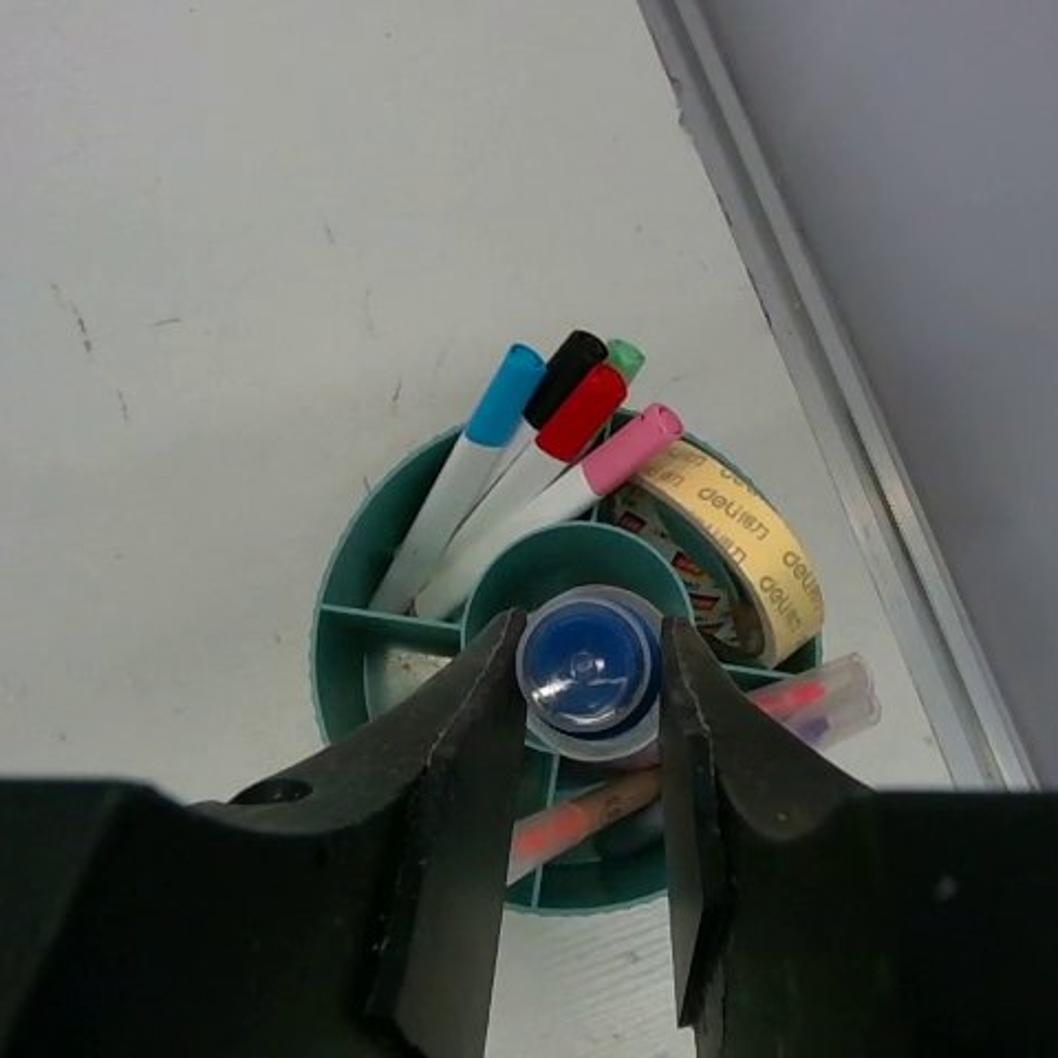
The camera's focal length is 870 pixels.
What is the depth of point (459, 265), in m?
0.373
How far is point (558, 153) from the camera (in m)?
0.391
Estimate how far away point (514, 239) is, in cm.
37.9
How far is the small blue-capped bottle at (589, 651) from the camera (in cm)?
13.8
